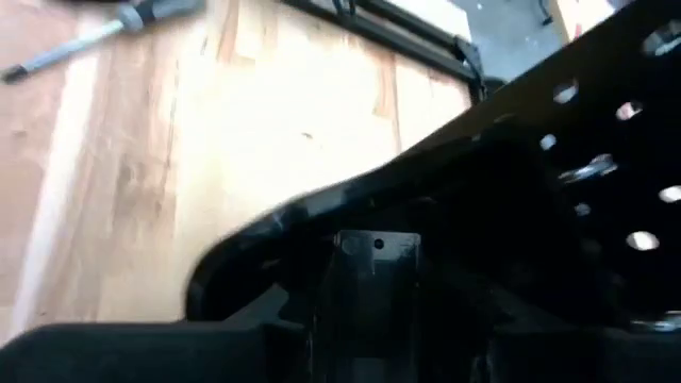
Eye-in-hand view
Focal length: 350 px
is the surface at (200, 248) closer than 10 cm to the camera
no

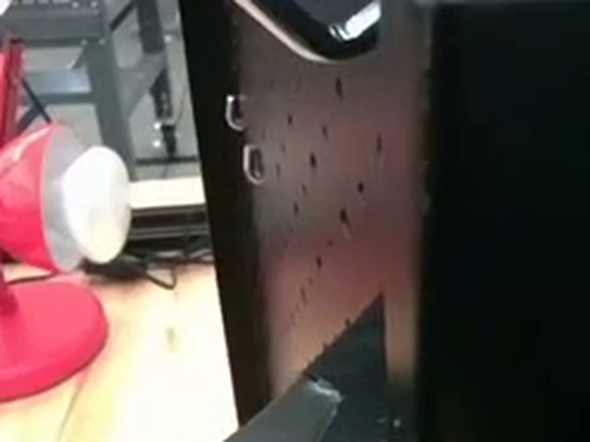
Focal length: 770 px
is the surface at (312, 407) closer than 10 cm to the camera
yes

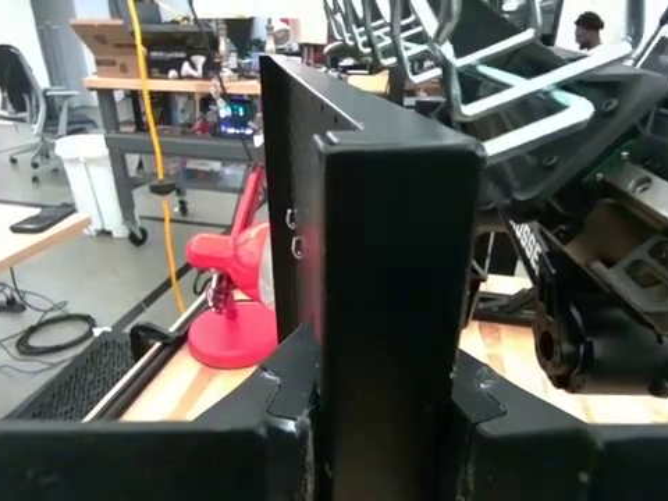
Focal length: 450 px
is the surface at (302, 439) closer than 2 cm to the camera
no

